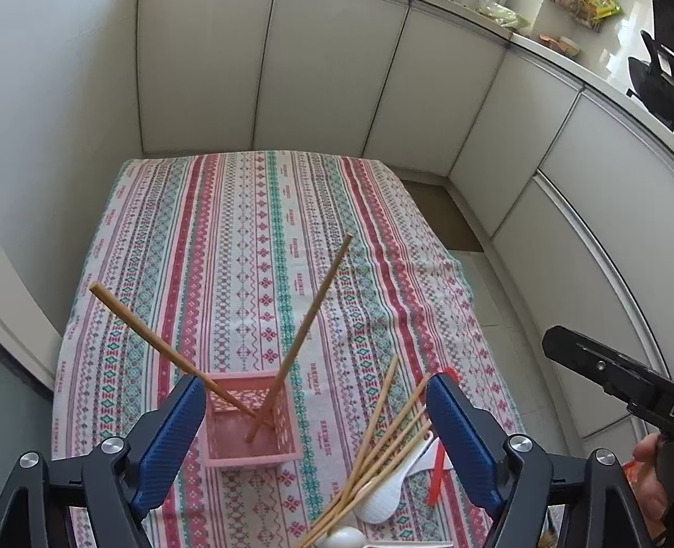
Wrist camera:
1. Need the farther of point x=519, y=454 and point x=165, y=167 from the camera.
Point x=165, y=167.
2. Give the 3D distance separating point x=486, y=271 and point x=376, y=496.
98.1 centimetres.
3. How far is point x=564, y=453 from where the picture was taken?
69.7 centimetres.
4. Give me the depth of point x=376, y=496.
28.6 centimetres.
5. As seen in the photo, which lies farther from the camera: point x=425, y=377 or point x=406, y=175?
Point x=406, y=175.
